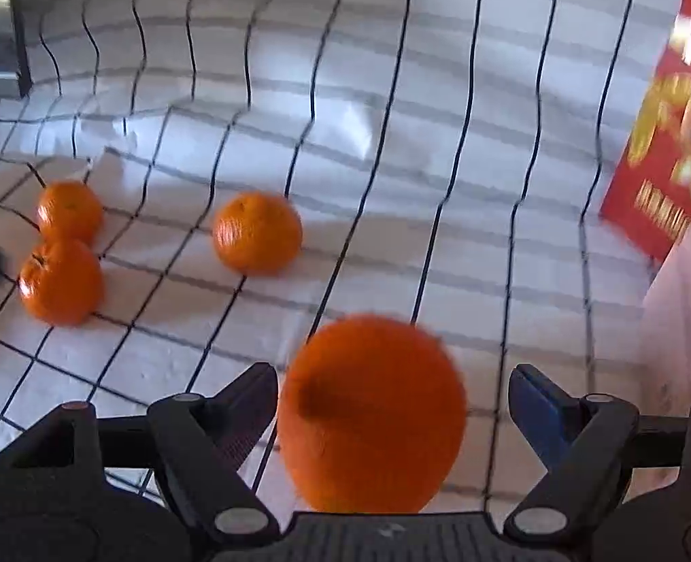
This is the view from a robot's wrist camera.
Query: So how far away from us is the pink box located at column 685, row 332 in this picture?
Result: The camera is 7.4 inches from the pink box located at column 685, row 332.
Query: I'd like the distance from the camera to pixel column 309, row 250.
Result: I'd estimate 11.4 inches.
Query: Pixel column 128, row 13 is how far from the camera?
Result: That's 11.9 inches.
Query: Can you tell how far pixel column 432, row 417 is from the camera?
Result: The depth is 6.2 inches.
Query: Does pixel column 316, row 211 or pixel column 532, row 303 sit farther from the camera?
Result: My answer is pixel column 316, row 211.
